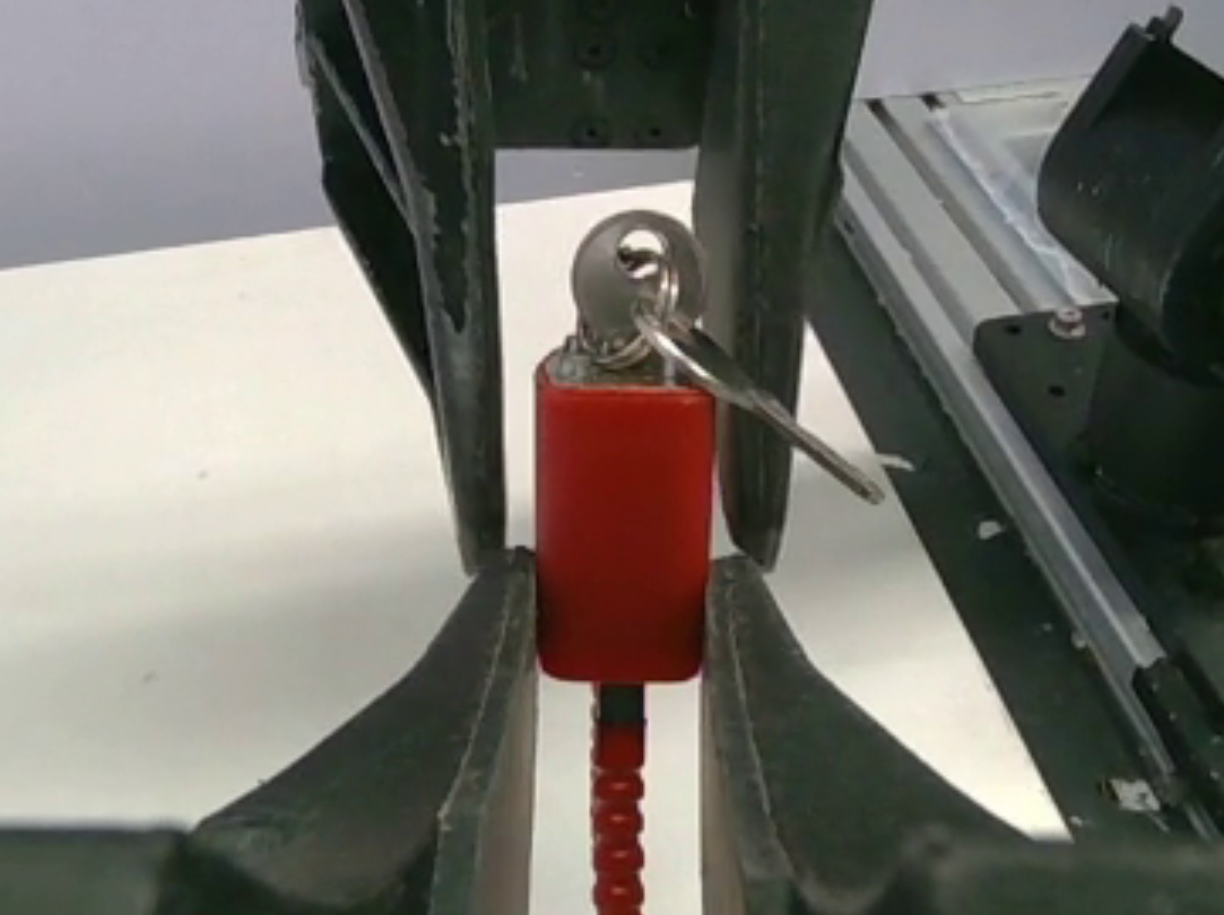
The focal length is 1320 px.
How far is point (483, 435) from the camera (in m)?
0.149
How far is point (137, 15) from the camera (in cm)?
59.4
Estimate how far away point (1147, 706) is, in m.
0.389
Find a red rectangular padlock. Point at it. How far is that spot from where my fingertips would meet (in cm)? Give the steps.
Where the fingertips would meet: at (618, 579), depth ~ 14.9 cm
Red rectangular padlock: at (625, 445), depth ~ 12.8 cm
Forward = object depth - fingertip depth = 12.8 - 14.9 = -2.1 cm
Right of the fingertips ~ 0.1 cm
Down from the fingertips ~ -1.6 cm
Total distance = sqrt(forward**2 + right**2 + down**2) = sqrt((-2.1)**2 + 0.1**2 + (-1.6)**2) = 2.6 cm
